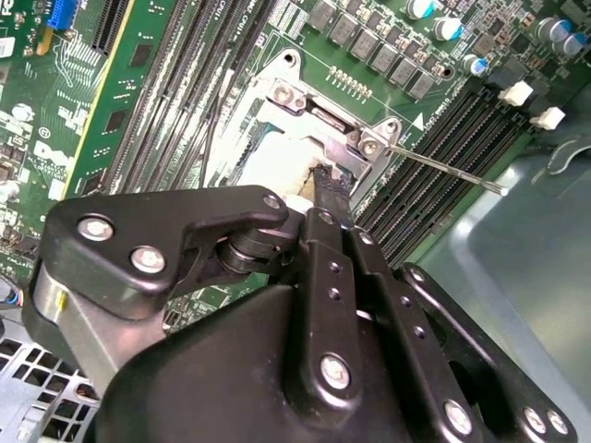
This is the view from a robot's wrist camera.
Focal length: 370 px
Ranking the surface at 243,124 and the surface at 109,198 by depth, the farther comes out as the surface at 243,124.
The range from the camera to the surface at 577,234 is 0.140 meters.
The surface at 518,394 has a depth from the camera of 0.084 meters.
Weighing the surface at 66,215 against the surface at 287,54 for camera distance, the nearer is the surface at 66,215.
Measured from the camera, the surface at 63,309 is 0.071 meters away.
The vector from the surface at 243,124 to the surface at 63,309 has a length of 0.117 meters.
